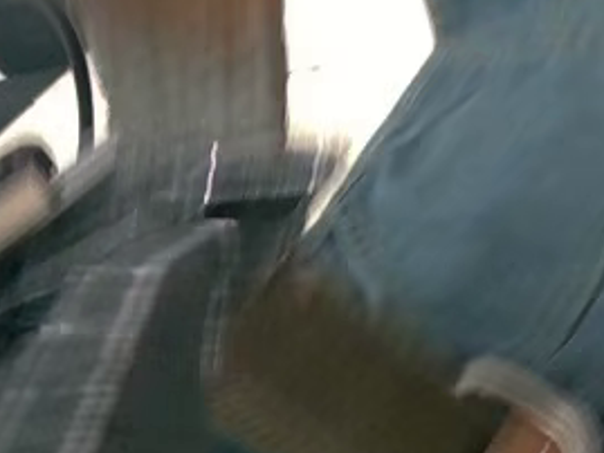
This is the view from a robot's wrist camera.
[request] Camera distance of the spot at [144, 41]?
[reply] Looks like 17.9cm.
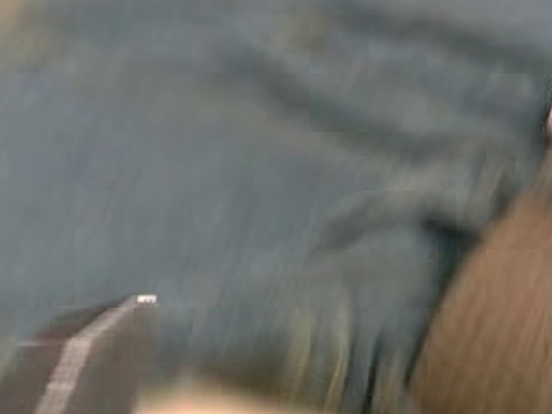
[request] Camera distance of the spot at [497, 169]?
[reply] Looks like 22.4cm.
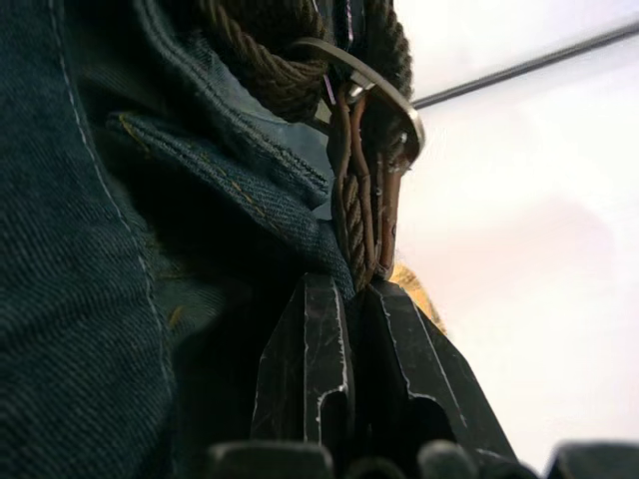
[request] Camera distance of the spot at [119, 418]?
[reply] Looks like 6.1cm.
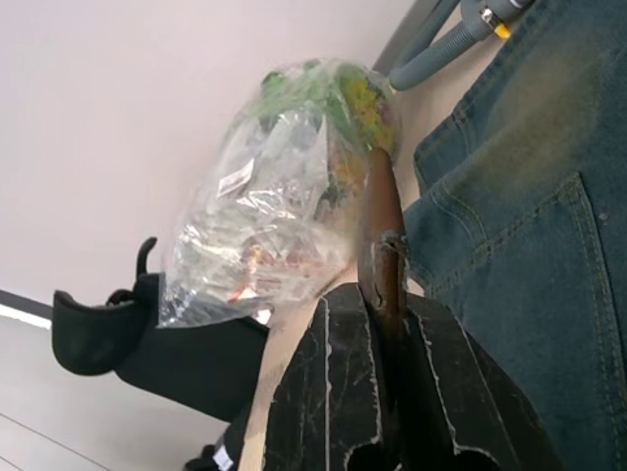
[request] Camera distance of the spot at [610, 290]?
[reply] Looks like 22.0cm.
